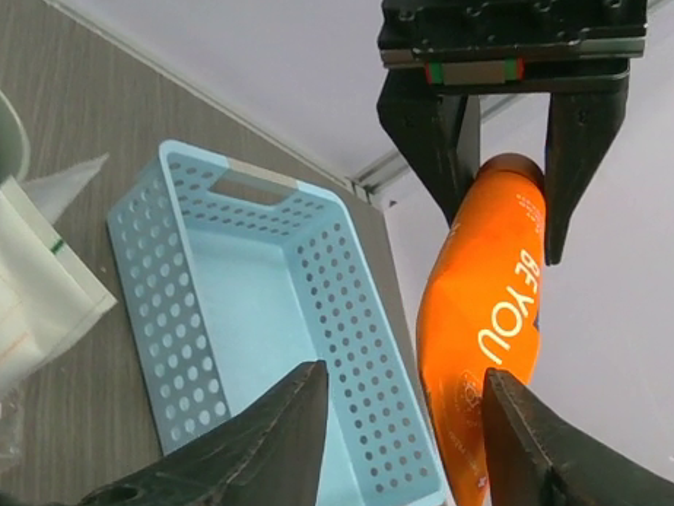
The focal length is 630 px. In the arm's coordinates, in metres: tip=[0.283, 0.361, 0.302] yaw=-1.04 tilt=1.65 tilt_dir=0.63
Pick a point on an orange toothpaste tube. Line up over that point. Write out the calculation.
Orange toothpaste tube: at (479, 333)
Spot straight below the gripper: (399, 376)
Gap right in the picture ≈ 0.008 m
Gap up in the picture ≈ 0.009 m
Picture right, in the arm's axes = (cos(yaw), sin(yaw)) = (cos(-1.04), sin(-1.04)) = (0.506, -0.862)
Picture up, in the arm's axes = (-sin(yaw), cos(yaw)) = (0.862, 0.506)
Move = gap right × picture right + gap up × picture up = 0.008 × (0.506, -0.862) + 0.009 × (0.862, 0.506) = (0.012, -0.002) m
Target = tip + move = (0.283, 0.361) + (0.012, -0.002) = (0.295, 0.359) m
Distance to move = √(0.012² + (-0.002)²) = 0.012 m
Lined up before the move (within 0.02 m)? 0.012 < 0.02, so yes
